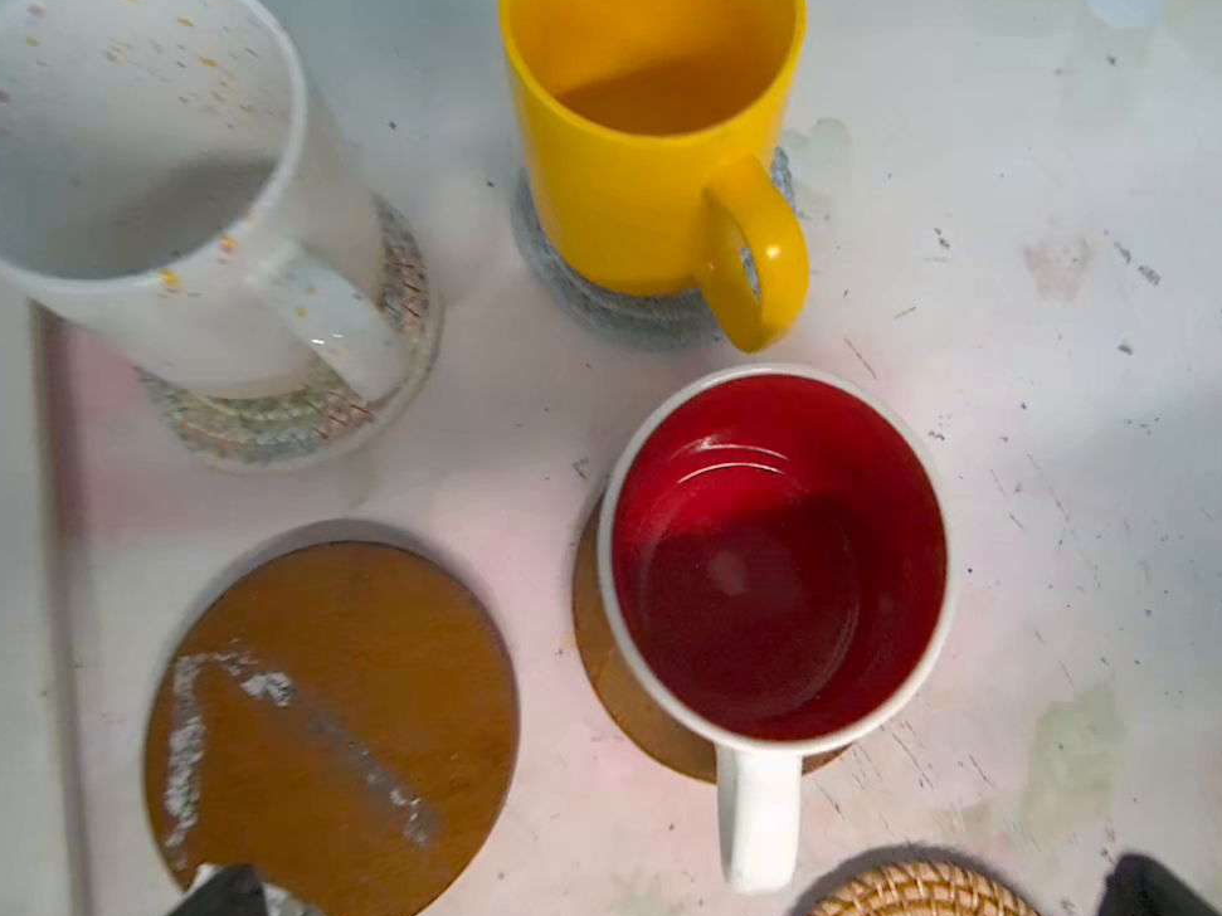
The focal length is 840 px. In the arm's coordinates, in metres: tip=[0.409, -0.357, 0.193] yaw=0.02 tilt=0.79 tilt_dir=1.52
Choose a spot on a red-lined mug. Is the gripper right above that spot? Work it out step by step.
Red-lined mug: pixel (773, 524)
Spot straight below the gripper: (627, 778)
Offset right in the image ≈ 0.046 m
Offset up in the image ≈ 0.072 m
Image right, in the arm's axes = (cos(yaw), sin(yaw)) = (cos(0.02), sin(0.02)) = (1.000, 0.020)
Image up, in the arm's axes = (-sin(yaw), cos(yaw)) = (-0.020, 1.000)
Move = offset right × image right + offset up × image up = 0.046 × (1.000, 0.020) + 0.072 × (-0.020, 1.000) = (0.045, 0.073) m
Goal = tip + move = (0.409, -0.357) + (0.045, 0.073) = (0.454, -0.284) m
Length of the move = √(0.045² + 0.073²) = 0.086 m
Lined up (within 0.02 m)? 0.086 ≥ 0.02, so no
